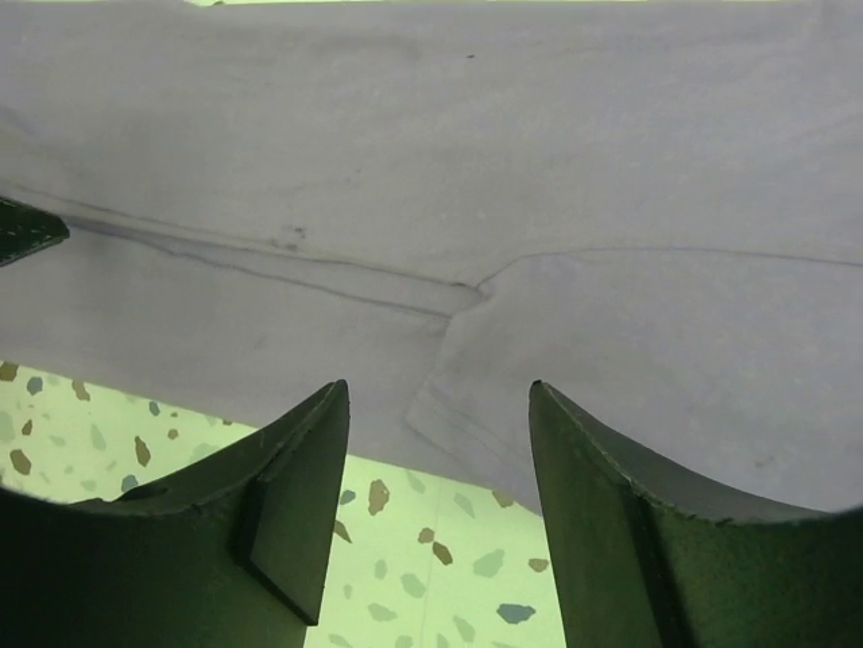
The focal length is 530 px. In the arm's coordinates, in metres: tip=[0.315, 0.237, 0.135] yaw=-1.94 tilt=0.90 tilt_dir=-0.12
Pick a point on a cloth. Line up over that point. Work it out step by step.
Cloth: pixel (436, 145)
Where the gripper would land: (511, 365)
Offset right in the picture ≈ -0.037 m
Offset up in the picture ≈ 0.112 m
Picture right, in the arm's axes = (cos(yaw), sin(yaw)) = (cos(-1.94), sin(-1.94)) = (-0.361, -0.933)
Picture up, in the arm's axes = (-sin(yaw), cos(yaw)) = (0.933, -0.361)
Move = offset right × picture right + offset up × picture up = -0.037 × (-0.361, -0.933) + 0.112 × (0.933, -0.361) = (0.118, -0.006) m
New position = tip + move = (0.315, 0.237) + (0.118, -0.006) = (0.433, 0.231) m
Distance to move = √(0.118² + (-0.006)²) = 0.118 m
Lined up already (within 0.02 m)? 0.118 ≥ 0.02, so no
